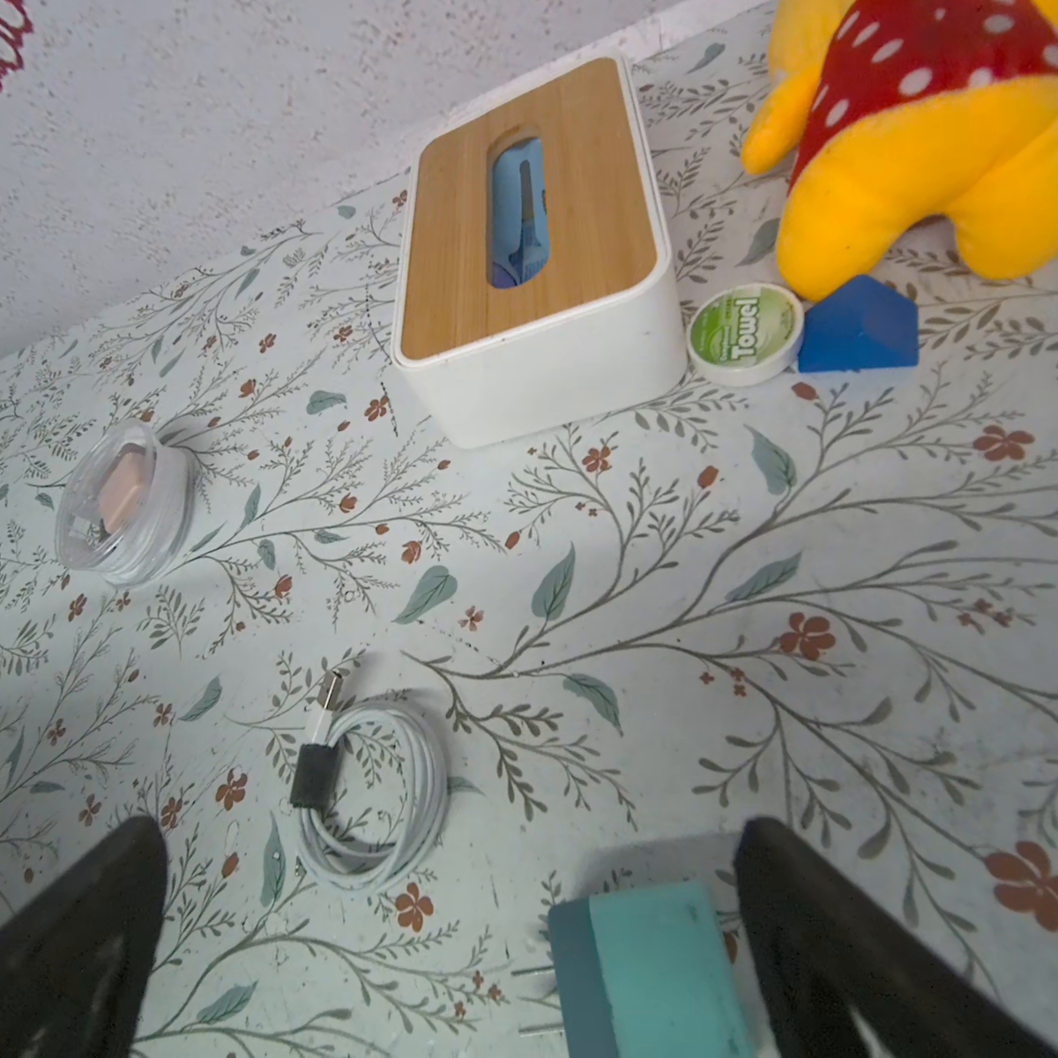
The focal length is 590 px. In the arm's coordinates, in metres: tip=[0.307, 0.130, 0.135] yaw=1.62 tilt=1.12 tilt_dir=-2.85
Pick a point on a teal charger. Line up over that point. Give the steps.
Teal charger: at (651, 970)
Where the gripper would land: (612, 899)
Offset right in the image ~ 0.007 m
Offset up in the image ~ -0.015 m
Image right, in the arm's axes = (cos(yaw), sin(yaw)) = (cos(1.62), sin(1.62)) = (-0.049, 0.999)
Image up, in the arm's axes = (-sin(yaw), cos(yaw)) = (-0.999, -0.049)
Move = offset right * image right + offset up * image up = 0.007 * (-0.049, 0.999) + (-0.015) * (-0.999, -0.049) = (0.015, 0.008) m
Goal = tip + move = (0.307, 0.130) + (0.015, 0.008) = (0.322, 0.138) m
Distance to move = sqrt(0.015**2 + 0.008**2) = 0.017 m
Lined up before the move (within 0.02 m)? 0.017 < 0.02, so yes
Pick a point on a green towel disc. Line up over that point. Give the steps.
Green towel disc: at (746, 329)
Where the gripper would land: (612, 899)
Offset right in the image ~ 0.084 m
Offset up in the image ~ 0.195 m
Image right, in the arm's axes = (cos(yaw), sin(yaw)) = (cos(1.62), sin(1.62)) = (-0.049, 0.999)
Image up, in the arm's axes = (-sin(yaw), cos(yaw)) = (-0.999, -0.049)
Move = offset right * image right + offset up * image up = 0.084 * (-0.049, 0.999) + 0.195 * (-0.999, -0.049) = (-0.199, 0.074) m
Goal = tip + move = (0.307, 0.130) + (-0.199, 0.074) = (0.108, 0.204) m
Distance to move = sqrt((-0.199)**2 + 0.074**2) = 0.212 m
Lined up before the move (within 0.02 m)? 0.212 >= 0.02, so no
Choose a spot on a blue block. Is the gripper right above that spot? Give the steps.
Blue block: at (856, 326)
Where the gripper would land: (612, 899)
Offset right in the image ~ 0.119 m
Offset up in the image ~ 0.176 m
Image right, in the arm's axes = (cos(yaw), sin(yaw)) = (cos(1.62), sin(1.62)) = (-0.049, 0.999)
Image up, in the arm's axes = (-sin(yaw), cos(yaw)) = (-0.999, -0.049)
Move = offset right * image right + offset up * image up = 0.119 * (-0.049, 0.999) + 0.176 * (-0.999, -0.049) = (-0.182, 0.110) m
Goal = tip + move = (0.307, 0.130) + (-0.182, 0.110) = (0.125, 0.240) m
Distance to move = sqrt((-0.182)**2 + 0.110**2) = 0.213 m
Lined up (within 0.02 m)? 0.213 >= 0.02, so no
